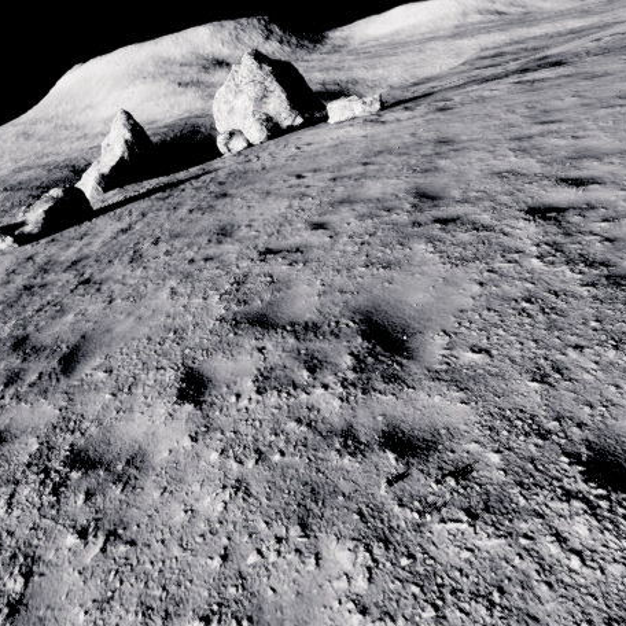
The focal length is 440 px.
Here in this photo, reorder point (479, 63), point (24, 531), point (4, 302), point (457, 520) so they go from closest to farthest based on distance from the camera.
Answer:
point (457, 520), point (24, 531), point (4, 302), point (479, 63)

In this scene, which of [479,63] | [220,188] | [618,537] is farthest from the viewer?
[479,63]

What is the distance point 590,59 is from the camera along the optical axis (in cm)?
1489

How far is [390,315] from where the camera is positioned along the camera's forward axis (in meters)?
4.49

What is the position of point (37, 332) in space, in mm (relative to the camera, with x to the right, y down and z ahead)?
(-4049, 284, 7016)

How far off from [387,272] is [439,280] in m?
0.75

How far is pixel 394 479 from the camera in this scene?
111 inches

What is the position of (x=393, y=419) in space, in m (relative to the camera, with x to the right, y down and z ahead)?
(0.62, 0.79, 3.26)

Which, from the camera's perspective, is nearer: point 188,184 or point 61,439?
point 61,439

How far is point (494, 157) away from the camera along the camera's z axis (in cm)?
807

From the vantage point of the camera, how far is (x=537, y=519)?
2296 mm

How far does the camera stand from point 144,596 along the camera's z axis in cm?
271

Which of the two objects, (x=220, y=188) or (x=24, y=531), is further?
(x=220, y=188)

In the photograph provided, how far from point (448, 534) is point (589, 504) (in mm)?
786

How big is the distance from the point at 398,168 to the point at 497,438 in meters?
7.82

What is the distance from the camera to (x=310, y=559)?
8.38 ft

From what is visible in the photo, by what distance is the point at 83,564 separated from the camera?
10.0ft

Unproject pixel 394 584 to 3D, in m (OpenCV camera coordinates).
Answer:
(0.44, 1.41, 2.28)

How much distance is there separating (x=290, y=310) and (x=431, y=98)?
19610 millimetres

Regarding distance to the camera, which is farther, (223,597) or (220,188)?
(220,188)

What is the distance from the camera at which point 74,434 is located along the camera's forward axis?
440 cm

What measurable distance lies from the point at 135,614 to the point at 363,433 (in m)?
1.71

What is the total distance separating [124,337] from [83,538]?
3183 mm
